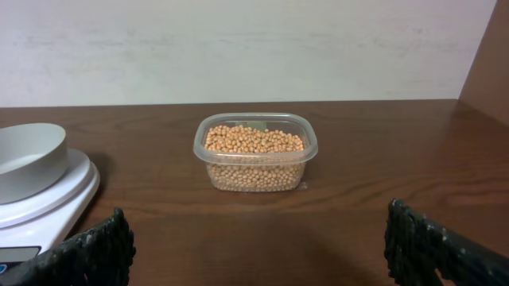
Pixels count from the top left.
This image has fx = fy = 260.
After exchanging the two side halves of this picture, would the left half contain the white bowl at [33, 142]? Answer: no
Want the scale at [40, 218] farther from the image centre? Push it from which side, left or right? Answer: right
